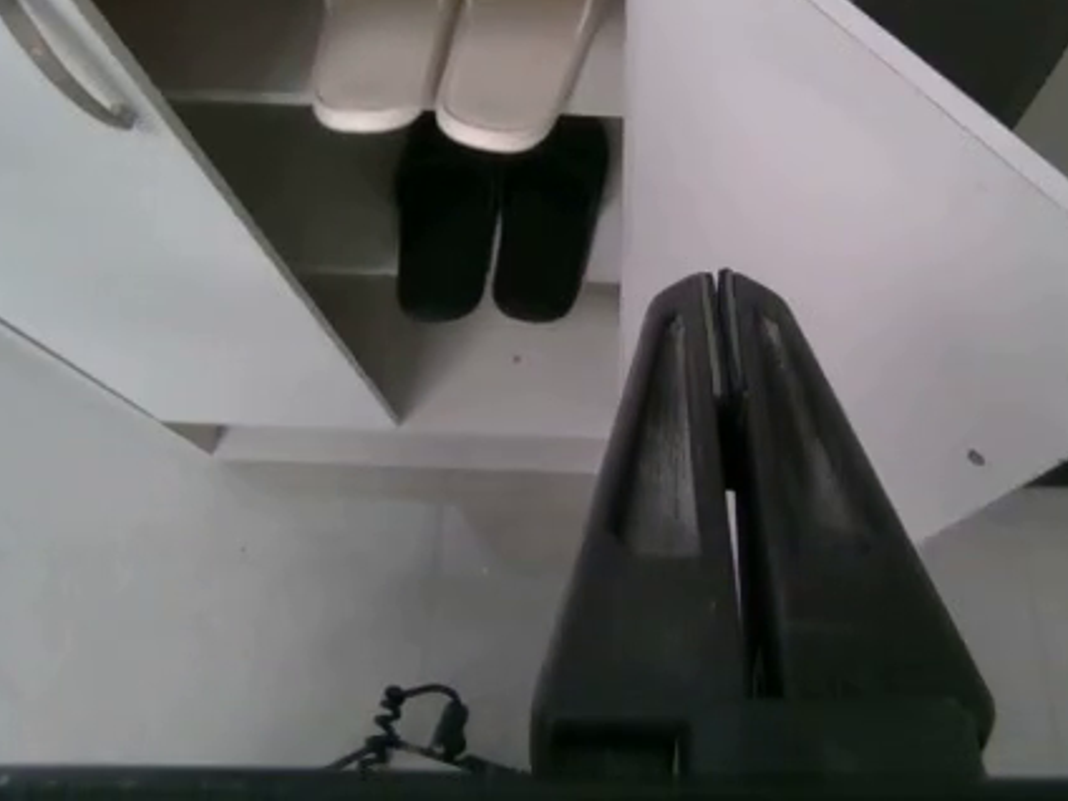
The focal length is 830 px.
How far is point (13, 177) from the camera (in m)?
0.508
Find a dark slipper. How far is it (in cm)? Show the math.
Pixel: (552, 187)
Endpoints: (506, 208), (594, 227)
Apparent size = √((594 − 506)² + (227 − 208)²) = 90 px
Actual size ≈ 8.1 cm
Distance = focal length × actual size ÷ apparent size = 830 × 8.1 ÷ 90 = 74.7 cm
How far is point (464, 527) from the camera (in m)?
1.088
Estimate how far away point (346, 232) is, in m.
0.767
